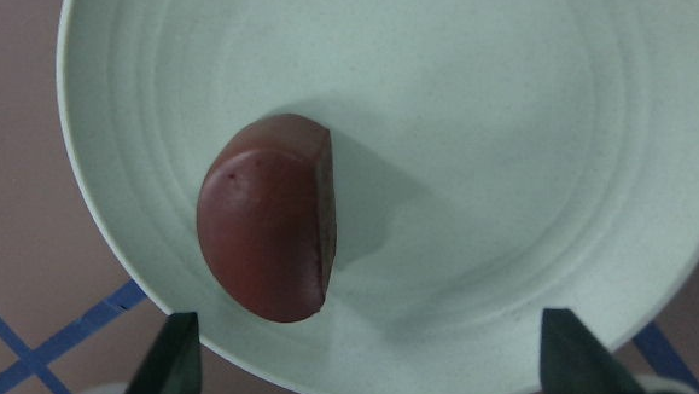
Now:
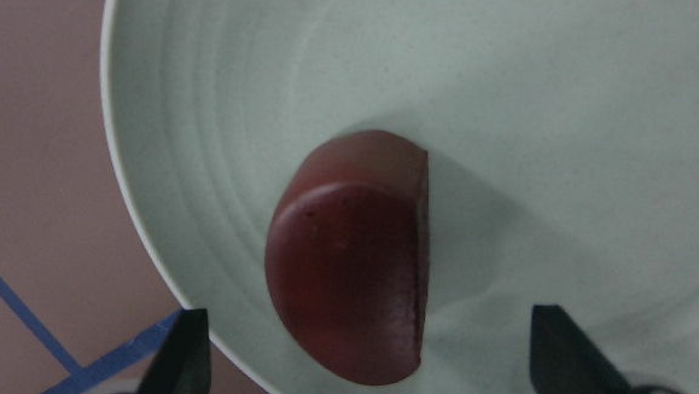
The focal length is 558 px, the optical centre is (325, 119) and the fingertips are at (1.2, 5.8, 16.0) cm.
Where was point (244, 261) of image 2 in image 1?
[181, 232]
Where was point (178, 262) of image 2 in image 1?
[123, 233]
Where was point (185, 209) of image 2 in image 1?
[129, 187]
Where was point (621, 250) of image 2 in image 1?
[483, 206]
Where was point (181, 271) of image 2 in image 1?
[126, 241]
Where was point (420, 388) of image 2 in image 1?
[333, 334]
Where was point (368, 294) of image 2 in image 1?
[279, 241]
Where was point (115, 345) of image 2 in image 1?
[63, 325]
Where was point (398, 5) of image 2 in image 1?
[303, 13]
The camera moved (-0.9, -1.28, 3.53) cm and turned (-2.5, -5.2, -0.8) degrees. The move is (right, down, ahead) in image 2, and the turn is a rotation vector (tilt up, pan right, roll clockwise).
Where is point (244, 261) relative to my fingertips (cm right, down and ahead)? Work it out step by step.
In image 1: (181, 232)
Lens distortion: small
Without the rotation = (181, 232) rotated by (2.5, 5.2, 0.8) degrees = (233, 203)
Parallax in y = 203 - 261 = -58 px
Pixels from centre = 203 - 119 = 84 px
Depth = (focal length * move down - pixels from centre * move ahead) / parallax = (558 * (-1.28) - 84 * 3.53) / (-58) = (-714.24 - 296.52) / (-58) = -1010.76 / (-58) = 17.4 cm
Right of the camera = (x - centre x) * depth / focal length = (244 - 325) * 17.4 / 558 = -2.5 cm
Down from the camera = (y - centre y) * depth / focal length = (261 - 119) * 17.4 / 558 = 4.4 cm
Offset = (right, down, depth) - fingertips = (-2.5, 4.4, 17.4) - (1.2, 5.8, 16.0) = (-3.7, -1.4, 1.4) cm
Between the fingers? no
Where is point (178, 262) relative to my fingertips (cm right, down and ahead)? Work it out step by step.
In image 1: (123, 233)
Lens distortion: small
Without the rotation = (123, 233) rotated by (2.5, 5.2, 0.8) degrees = (179, 203)
Parallax in y = 203 - 262 = -59 px
Pixels from centre = 203 - 119 = 84 px
Depth = (focal length * move down - pixels from centre * move ahead) / parallax = (558 * (-1.28) - 84 * 3.53) / (-59) = (-714.24 - 296.52) / (-59) = -1010.76 / (-59) = 17.1 cm
Right of the camera = (x - centre x) * depth / focal length = (178 - 325) * 17.1 / 558 = -4.5 cm
Down from the camera = (y - centre y) * depth / focal length = (262 - 119) * 17.1 / 558 = 4.4 cm
Offset = (right, down, depth) - fingertips = (-4.5, 4.4, 17.1) - (1.2, 5.8, 16.0) = (-5.7, -1.4, 1.1) cm
Between the fingers? no
